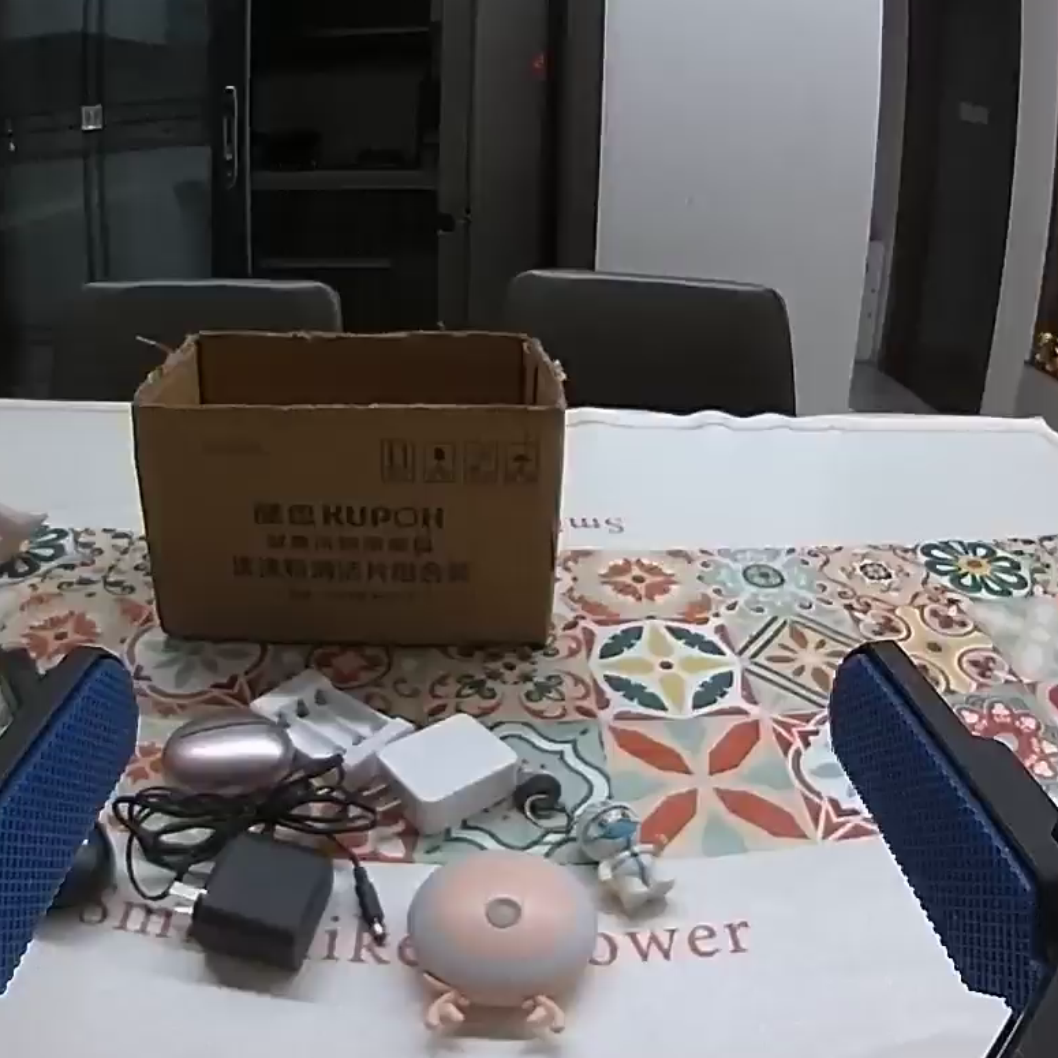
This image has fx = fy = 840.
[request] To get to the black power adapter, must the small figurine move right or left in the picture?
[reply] left
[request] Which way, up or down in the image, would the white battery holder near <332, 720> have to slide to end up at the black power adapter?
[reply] down
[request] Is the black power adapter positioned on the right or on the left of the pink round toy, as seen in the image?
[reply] left
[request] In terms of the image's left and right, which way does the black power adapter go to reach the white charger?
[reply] right
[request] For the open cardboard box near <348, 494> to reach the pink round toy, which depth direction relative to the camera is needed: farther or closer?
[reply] closer
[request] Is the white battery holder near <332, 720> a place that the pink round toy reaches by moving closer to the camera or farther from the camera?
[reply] farther
